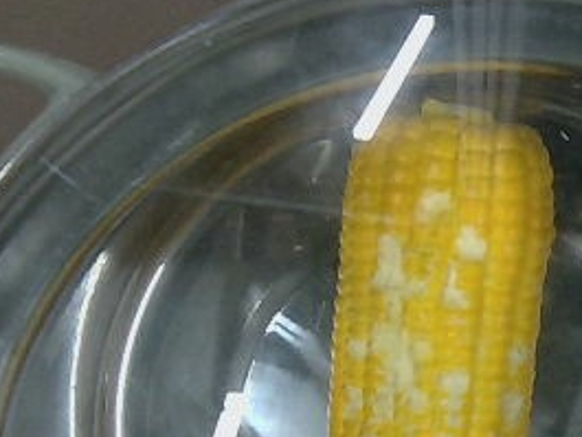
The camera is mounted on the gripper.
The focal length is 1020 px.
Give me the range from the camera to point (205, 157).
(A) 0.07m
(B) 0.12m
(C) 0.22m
(C) 0.22m
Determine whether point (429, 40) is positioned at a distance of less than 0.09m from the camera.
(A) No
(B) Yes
(A) No
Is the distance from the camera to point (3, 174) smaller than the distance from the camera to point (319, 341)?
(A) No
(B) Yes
(B) Yes
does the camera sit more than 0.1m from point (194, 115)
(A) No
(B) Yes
(B) Yes
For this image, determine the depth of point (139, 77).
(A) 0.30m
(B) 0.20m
(B) 0.20m
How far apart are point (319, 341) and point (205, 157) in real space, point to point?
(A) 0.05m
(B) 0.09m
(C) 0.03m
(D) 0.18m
(B) 0.09m
